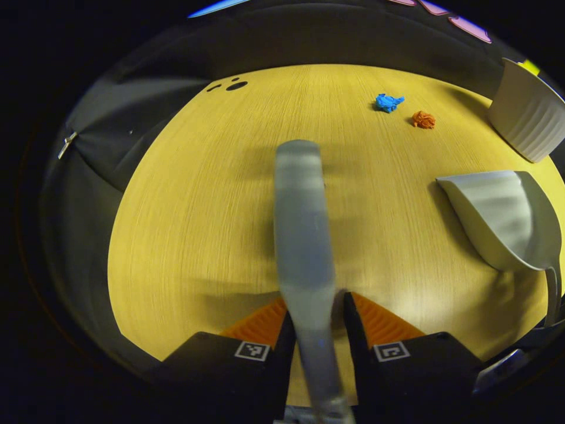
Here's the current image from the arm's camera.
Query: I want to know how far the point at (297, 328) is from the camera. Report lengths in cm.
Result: Roughly 9.5 centimetres.
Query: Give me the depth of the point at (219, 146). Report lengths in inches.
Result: Roughly 9.6 inches.
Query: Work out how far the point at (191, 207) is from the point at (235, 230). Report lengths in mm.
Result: Roughly 74 millimetres.
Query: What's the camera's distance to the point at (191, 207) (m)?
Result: Roughly 0.208 metres.
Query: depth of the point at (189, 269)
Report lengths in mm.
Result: Roughly 175 millimetres.
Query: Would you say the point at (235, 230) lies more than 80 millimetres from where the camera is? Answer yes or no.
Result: Yes.
